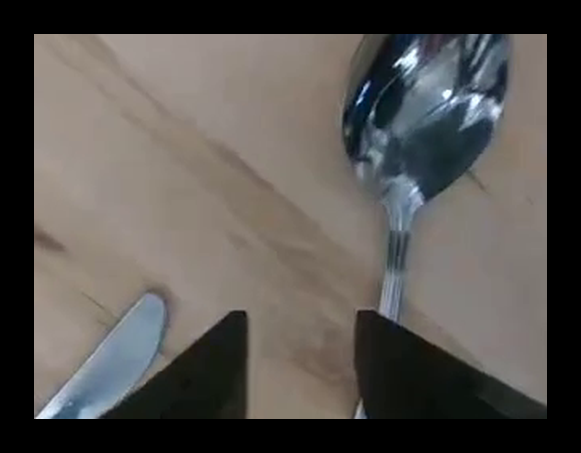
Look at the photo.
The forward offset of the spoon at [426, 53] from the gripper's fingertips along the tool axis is 3 cm.
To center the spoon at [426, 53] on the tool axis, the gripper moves 3 cm to the right and 5 cm up.
